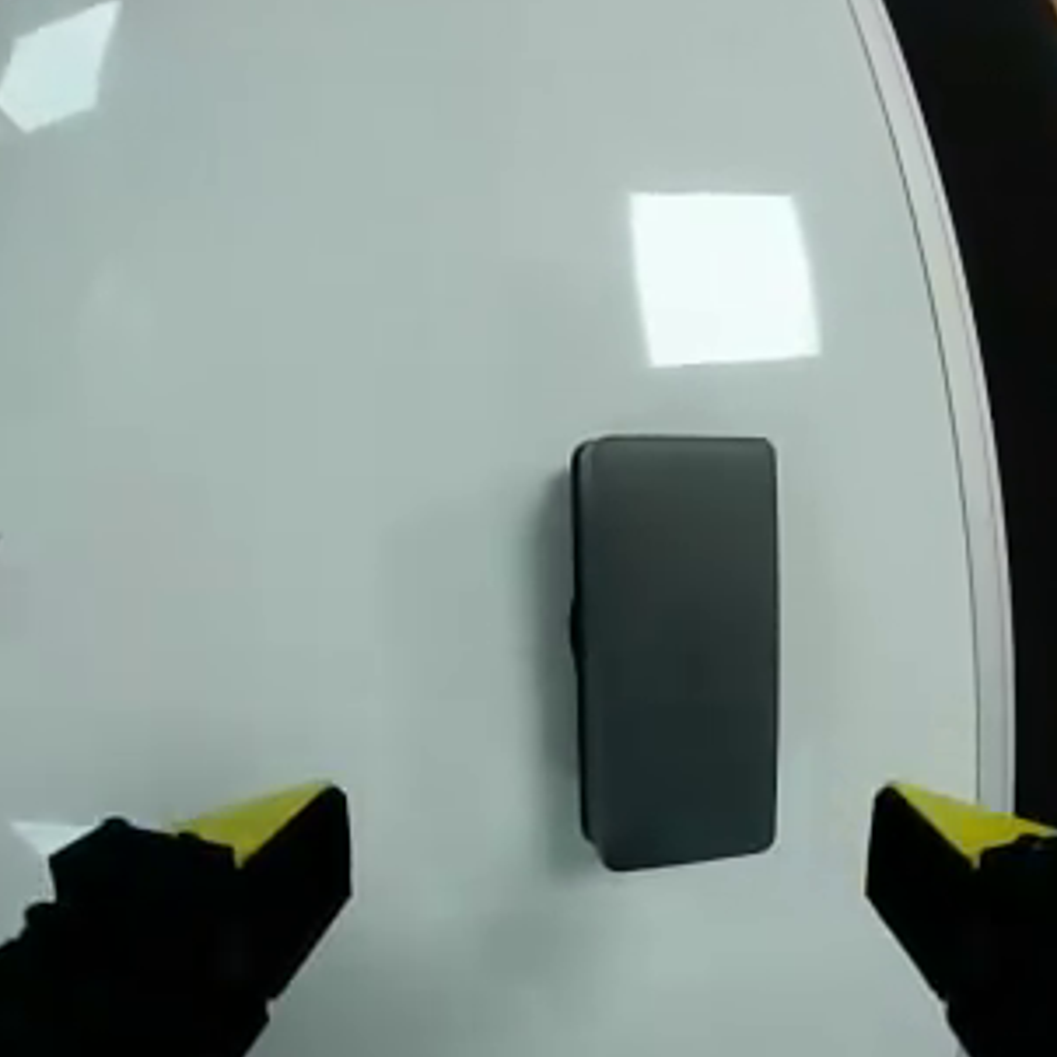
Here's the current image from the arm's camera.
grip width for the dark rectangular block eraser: 0.05m
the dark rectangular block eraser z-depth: 0.18m
